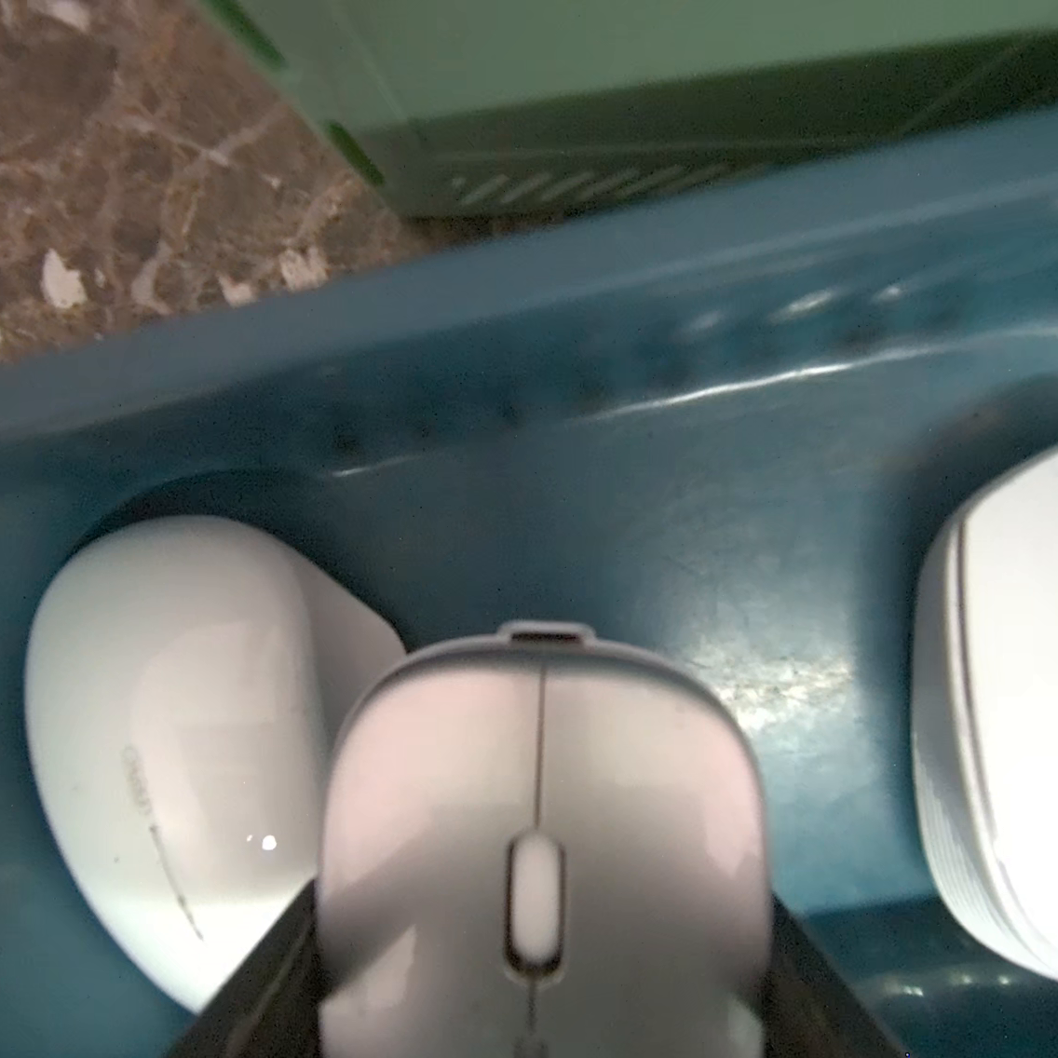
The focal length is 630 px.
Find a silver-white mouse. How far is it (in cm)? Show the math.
Position in the image: (547, 902)
Opposite edges: (320, 871), (767, 871)
Size in pixels = 767 - 320 = 447 px
True size ≈ 5.1 cm
Distance from the camera = focal length * true size / size in pixels = 630 * 5.1 / 447 = 7.2 cm
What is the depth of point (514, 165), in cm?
8.5
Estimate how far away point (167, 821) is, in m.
0.102
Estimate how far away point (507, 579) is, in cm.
12.2
